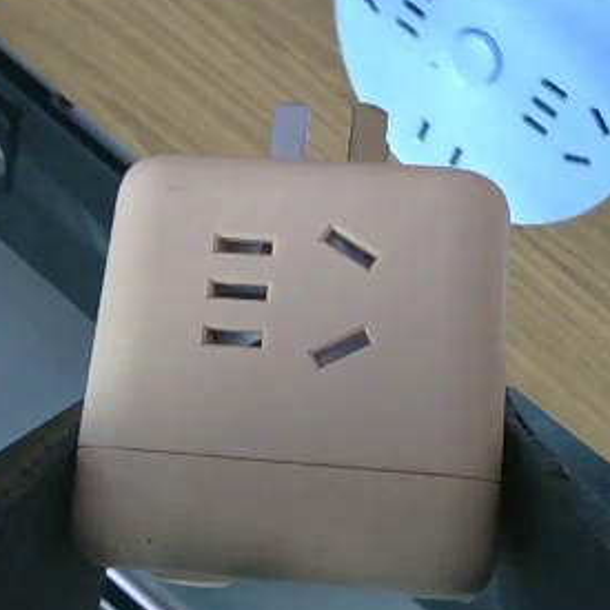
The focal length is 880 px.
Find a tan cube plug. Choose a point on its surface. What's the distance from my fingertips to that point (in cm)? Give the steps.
Where the fingertips would meet: at (301, 405), depth ≈ 14.9 cm
Tan cube plug: at (296, 387), depth ≈ 11.7 cm
Forward = object depth − fingertip depth = 11.7 − 14.9 = -3.2 cm
Right of the fingertips ≈ 0.0 cm
Down from the fingertips ≈ -0.7 cm
Distance = √(forward² + right² + down²) = √((-3.2)² + 0.0² + (-0.7)²) = 3.3 cm
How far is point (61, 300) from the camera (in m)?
0.530
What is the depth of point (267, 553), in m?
0.114
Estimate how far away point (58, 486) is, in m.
0.114
